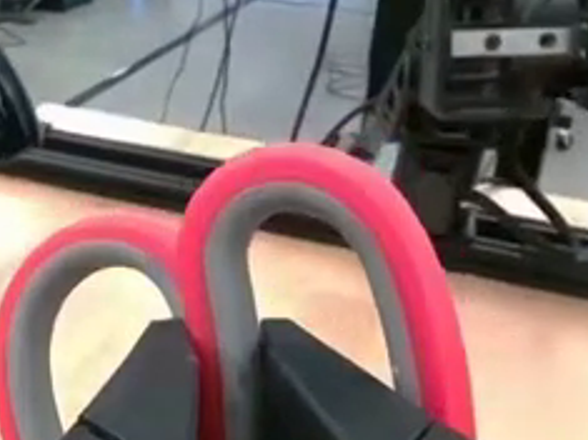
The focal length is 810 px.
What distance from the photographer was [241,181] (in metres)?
0.102

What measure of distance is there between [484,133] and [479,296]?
0.104m

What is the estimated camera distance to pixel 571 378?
474 mm

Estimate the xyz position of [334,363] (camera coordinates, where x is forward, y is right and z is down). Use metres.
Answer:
(0.092, 0.004, 0.016)

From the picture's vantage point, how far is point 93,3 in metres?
4.852

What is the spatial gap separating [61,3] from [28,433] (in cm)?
486.4

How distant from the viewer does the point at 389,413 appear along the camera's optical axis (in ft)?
0.261

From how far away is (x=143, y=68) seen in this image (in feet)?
12.157

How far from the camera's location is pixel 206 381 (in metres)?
0.099

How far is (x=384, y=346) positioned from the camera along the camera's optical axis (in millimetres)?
475

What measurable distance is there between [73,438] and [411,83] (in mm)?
460

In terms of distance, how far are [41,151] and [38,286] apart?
550mm

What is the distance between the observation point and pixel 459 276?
0.563 metres

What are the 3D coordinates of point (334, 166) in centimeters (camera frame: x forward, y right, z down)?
(10.1, 0.4, -0.7)

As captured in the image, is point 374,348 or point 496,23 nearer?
point 496,23
